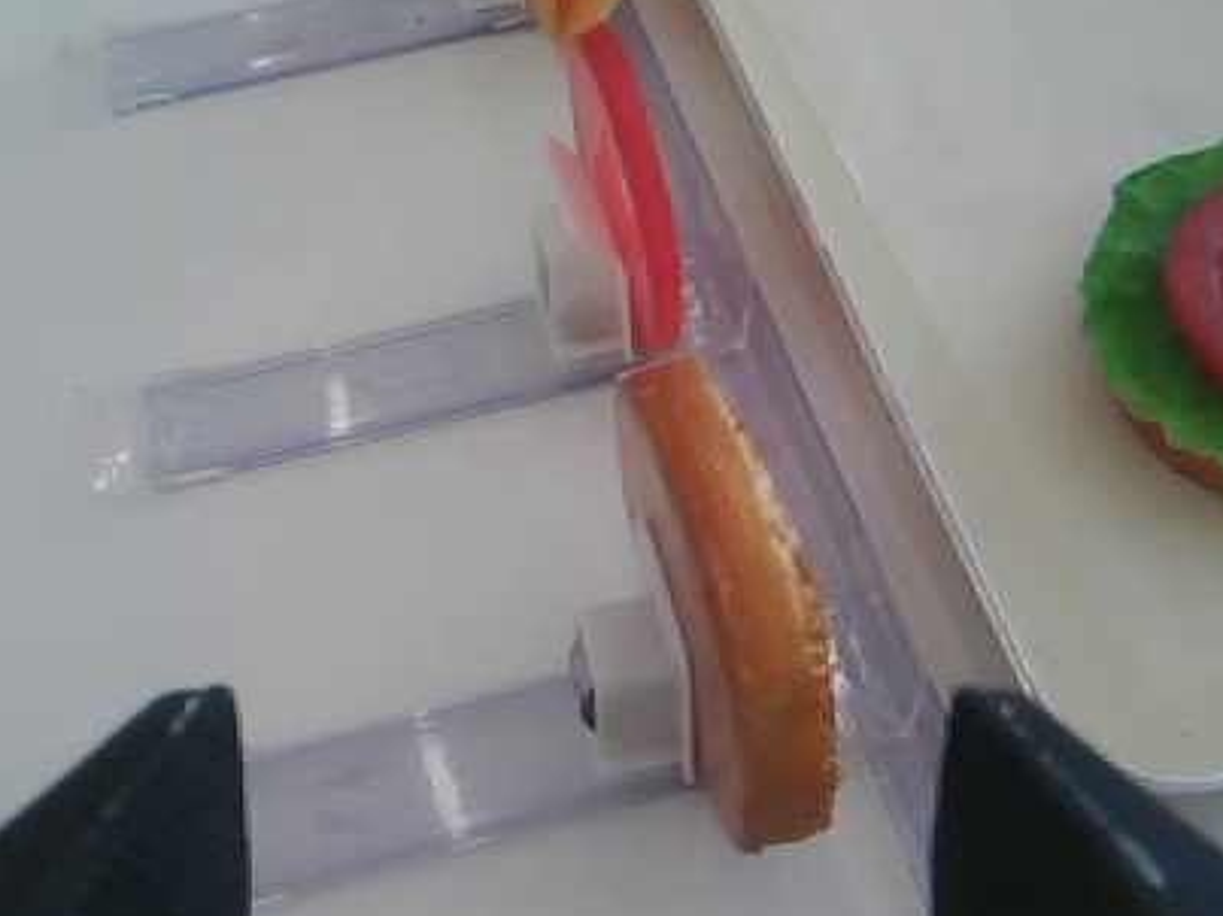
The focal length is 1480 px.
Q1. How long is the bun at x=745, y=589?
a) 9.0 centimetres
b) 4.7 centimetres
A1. a

